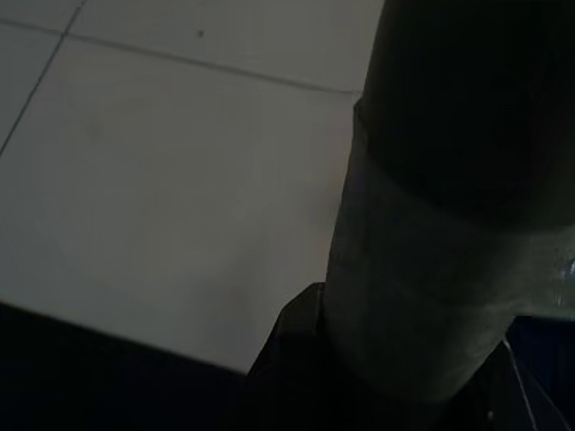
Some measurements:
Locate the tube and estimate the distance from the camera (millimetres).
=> (x=464, y=235), 52 millimetres
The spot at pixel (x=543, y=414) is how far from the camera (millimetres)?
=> About 66 millimetres
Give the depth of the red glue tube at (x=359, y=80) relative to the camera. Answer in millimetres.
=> Can't see any red glue tube
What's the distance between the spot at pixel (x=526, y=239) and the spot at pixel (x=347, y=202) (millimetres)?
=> About 18 millimetres
